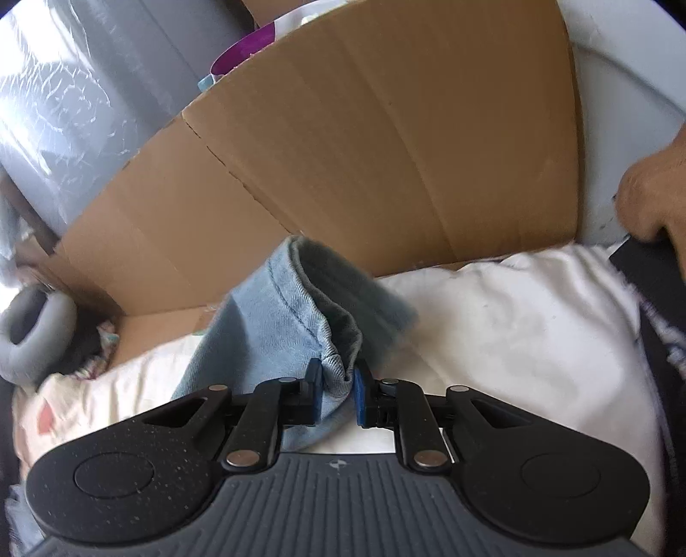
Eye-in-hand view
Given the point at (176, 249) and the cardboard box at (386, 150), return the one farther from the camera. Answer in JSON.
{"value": "point at (176, 249)"}
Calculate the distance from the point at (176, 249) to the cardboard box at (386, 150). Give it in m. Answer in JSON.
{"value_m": 0.269}
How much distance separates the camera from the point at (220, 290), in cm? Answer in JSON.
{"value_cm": 37.2}
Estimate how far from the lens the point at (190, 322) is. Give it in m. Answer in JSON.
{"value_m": 0.408}
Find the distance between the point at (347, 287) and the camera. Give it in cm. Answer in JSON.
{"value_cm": 16.7}
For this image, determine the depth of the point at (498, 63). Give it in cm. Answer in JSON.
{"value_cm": 11.4}
